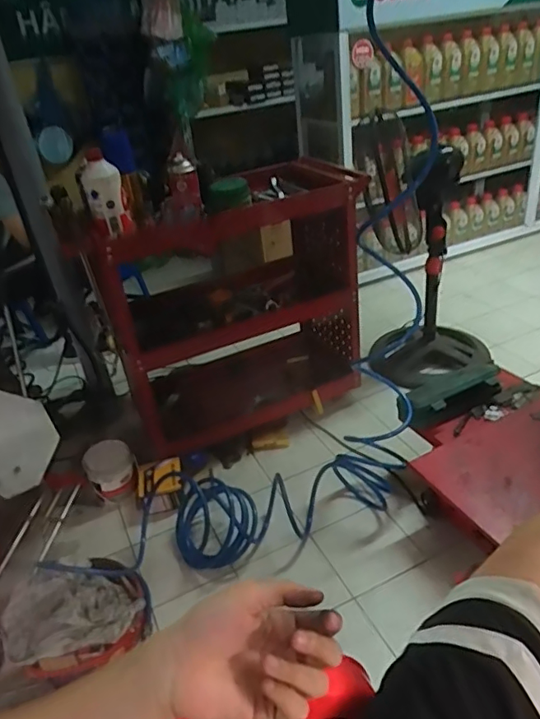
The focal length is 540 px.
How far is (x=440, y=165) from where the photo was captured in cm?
141.5

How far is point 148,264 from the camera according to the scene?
8.557 feet

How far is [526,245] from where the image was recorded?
7.654 ft

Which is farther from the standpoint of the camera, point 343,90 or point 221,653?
point 343,90

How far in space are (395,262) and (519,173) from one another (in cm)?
64.3

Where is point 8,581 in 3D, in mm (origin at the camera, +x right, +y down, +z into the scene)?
(-583, 495, 1200)

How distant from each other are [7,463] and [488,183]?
2.094 metres

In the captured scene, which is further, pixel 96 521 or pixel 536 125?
pixel 536 125

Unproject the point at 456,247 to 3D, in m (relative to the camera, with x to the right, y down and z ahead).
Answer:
(0.808, -0.487, 2.331)

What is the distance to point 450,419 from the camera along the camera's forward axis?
1313mm

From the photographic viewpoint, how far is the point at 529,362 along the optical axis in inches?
69.33

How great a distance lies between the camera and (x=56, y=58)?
175.5cm

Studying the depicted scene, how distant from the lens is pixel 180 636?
37.9cm

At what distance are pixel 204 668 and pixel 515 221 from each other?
2.457m

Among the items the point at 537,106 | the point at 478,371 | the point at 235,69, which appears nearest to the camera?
the point at 478,371

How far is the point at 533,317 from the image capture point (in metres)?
1.926

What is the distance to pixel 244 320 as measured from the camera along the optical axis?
4.631ft

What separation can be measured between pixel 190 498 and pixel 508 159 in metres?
1.863

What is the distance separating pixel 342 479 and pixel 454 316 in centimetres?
93.1

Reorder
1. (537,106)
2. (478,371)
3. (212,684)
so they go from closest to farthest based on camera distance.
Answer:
(212,684)
(478,371)
(537,106)

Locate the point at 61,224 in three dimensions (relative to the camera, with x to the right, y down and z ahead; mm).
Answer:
(-431, -279, 1111)

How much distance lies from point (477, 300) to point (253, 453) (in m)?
1.147

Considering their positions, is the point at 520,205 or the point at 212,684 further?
the point at 520,205
